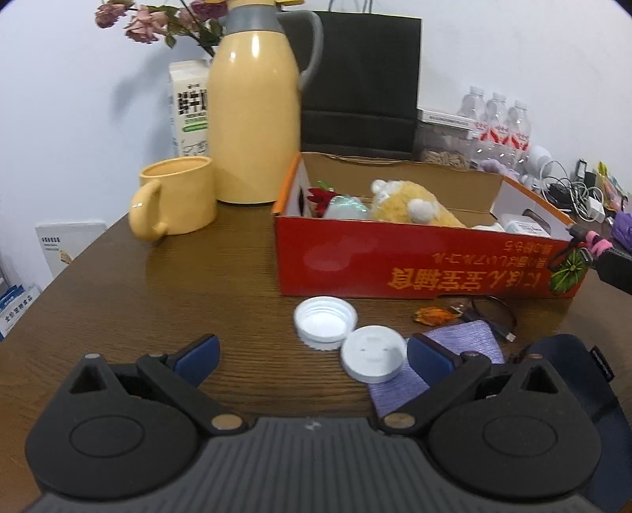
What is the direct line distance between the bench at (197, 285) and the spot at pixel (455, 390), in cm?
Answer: roughly 22.5 cm
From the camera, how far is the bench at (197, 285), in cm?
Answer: roughly 24.4 cm
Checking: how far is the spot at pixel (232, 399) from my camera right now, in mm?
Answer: roughly 154 mm
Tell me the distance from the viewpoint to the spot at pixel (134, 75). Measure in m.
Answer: roughly 0.504 m
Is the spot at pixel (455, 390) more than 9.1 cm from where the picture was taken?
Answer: no
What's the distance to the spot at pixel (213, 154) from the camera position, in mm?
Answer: roughly 375 mm
